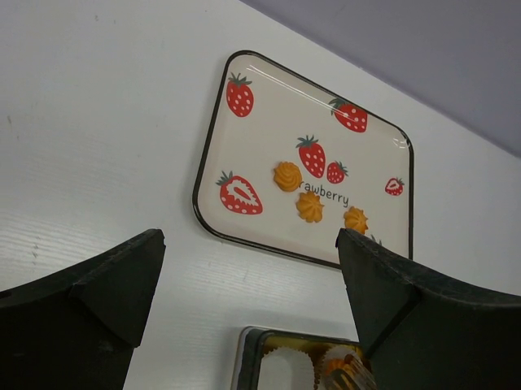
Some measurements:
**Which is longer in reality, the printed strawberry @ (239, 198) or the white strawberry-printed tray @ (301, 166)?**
The white strawberry-printed tray

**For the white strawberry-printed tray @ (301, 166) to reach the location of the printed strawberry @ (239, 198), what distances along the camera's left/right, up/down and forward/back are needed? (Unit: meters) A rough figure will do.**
0.08 metres left, 0.05 metres down, 0.06 metres back

